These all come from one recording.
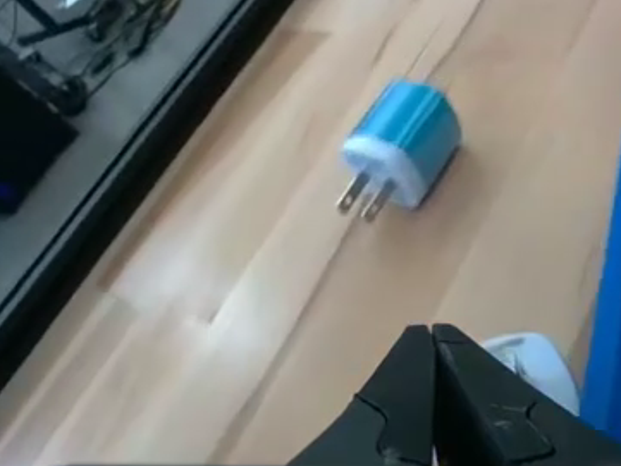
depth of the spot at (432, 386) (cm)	7.6
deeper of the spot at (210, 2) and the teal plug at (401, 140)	spot at (210, 2)
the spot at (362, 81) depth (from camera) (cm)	26.1
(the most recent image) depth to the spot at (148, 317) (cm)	24.9
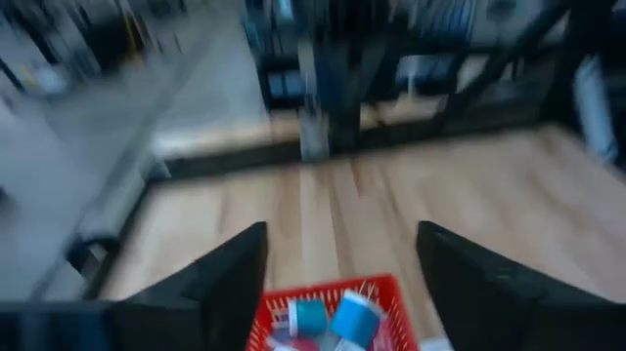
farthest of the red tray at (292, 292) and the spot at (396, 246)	spot at (396, 246)
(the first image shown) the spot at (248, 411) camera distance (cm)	19.3
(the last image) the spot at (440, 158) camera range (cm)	49.8
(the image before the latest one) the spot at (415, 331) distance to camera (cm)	10.0
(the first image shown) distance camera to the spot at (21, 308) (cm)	27.9
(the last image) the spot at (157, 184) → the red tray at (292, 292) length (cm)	36.7
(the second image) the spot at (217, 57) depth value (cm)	328.9
